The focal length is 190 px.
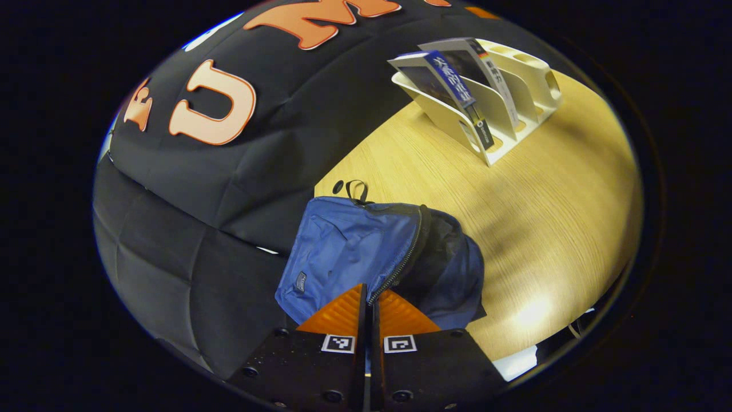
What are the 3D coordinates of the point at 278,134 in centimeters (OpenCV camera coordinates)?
(-27.8, -28.1, 49.4)

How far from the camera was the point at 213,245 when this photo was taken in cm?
57.1

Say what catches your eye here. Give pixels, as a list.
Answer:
- table (543,189)
- schoolbag (354,252)

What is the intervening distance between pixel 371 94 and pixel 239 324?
3.346 ft

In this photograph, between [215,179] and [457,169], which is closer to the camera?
[457,169]

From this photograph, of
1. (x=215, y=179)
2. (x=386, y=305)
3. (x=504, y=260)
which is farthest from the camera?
(x=215, y=179)

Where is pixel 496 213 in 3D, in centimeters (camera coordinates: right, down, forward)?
(21.3, 0.5, 24.2)

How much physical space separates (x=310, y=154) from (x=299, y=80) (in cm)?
30.8

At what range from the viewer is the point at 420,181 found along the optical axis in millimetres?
388

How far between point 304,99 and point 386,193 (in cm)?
39.6

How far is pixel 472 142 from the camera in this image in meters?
0.263

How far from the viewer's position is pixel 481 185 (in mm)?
278

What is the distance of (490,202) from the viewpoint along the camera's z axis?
25.6cm

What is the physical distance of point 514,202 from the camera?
0.731 ft

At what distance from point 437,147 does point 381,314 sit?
41.6 centimetres

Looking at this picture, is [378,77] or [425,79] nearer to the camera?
[425,79]

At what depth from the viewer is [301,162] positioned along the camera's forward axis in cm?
62.8

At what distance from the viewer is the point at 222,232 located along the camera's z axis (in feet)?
2.116
